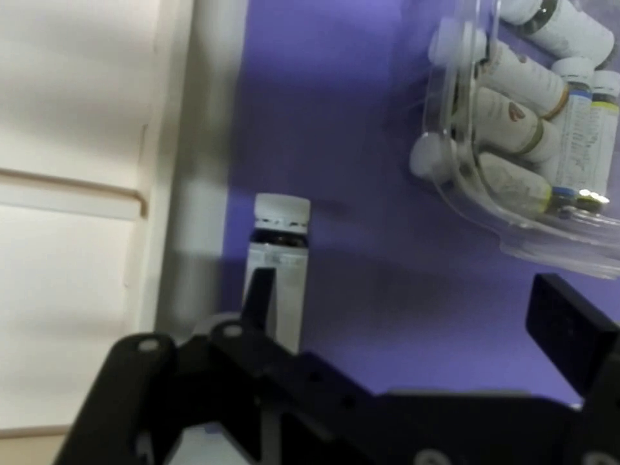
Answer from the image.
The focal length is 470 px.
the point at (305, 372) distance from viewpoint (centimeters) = 9.3
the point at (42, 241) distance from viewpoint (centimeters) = 16.5
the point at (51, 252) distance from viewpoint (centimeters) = 16.6
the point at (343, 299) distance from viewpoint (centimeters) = 22.1
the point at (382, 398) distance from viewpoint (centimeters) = 8.7
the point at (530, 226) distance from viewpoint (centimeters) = 17.8
